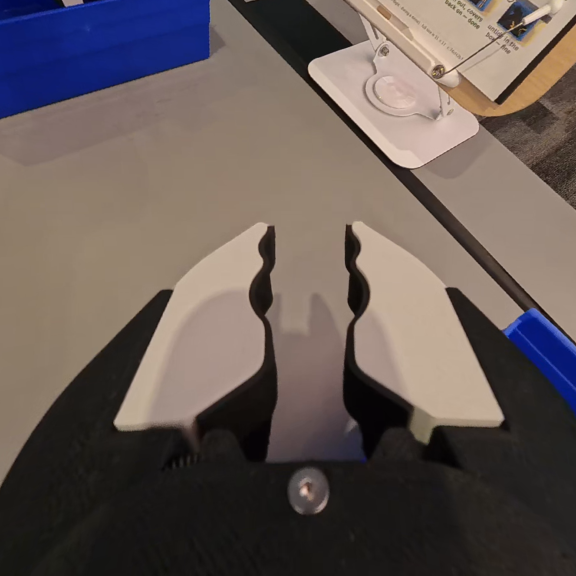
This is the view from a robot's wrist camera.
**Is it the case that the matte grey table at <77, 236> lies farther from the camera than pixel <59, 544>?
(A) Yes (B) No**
(A) Yes

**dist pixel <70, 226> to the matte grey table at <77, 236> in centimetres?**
1.5 cm

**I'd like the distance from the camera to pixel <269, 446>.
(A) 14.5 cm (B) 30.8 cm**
(B) 30.8 cm

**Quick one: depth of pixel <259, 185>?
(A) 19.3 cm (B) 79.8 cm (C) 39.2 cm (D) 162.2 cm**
(C) 39.2 cm

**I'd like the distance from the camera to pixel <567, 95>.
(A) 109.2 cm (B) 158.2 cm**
(B) 158.2 cm

